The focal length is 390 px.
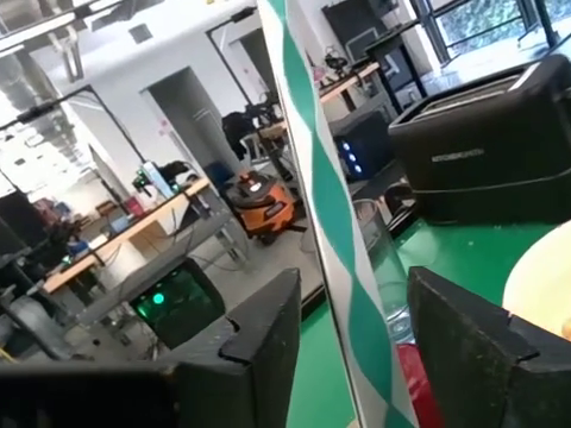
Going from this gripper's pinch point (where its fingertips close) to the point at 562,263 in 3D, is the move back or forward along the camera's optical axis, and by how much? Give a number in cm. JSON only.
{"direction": "forward", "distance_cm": 15.3}

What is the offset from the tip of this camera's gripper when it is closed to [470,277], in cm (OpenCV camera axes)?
(19.2, 5.3, 31.4)

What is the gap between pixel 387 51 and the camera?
405.9cm

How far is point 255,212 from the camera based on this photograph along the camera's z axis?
347.4 centimetres

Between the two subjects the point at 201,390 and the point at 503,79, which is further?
the point at 503,79

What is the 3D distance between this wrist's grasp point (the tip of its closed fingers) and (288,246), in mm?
3095

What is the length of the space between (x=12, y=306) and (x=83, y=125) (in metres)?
1.916

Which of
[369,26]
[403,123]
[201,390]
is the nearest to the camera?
[201,390]

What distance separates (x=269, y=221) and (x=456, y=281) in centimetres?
304.9

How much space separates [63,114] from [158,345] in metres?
2.428

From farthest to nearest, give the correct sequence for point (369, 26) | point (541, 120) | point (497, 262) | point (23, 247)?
point (369, 26), point (23, 247), point (497, 262), point (541, 120)

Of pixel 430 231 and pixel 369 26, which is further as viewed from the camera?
pixel 369 26

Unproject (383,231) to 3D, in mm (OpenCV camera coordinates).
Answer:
(107, 19, 410)

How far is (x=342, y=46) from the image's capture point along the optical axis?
4.163 m

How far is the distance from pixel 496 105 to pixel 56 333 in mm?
3124

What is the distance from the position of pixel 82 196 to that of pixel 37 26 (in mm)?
1551

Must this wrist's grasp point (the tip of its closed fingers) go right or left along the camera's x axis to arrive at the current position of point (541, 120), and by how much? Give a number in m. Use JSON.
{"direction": "right", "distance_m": 0.244}

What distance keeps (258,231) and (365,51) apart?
2.253 meters

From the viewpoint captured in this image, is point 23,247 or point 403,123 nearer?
point 403,123

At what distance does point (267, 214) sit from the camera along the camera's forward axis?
3468 mm

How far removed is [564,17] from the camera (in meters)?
3.467

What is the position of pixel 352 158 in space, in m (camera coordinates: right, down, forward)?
(0.628, -0.511, 3.535)

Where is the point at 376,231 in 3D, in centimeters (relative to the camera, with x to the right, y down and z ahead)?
(9.6, 1.8, 39.8)

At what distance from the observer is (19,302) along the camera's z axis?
265.6 cm

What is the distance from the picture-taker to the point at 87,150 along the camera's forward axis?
386.7 cm

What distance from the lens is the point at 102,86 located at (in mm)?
3923

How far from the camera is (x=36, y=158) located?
3.705m
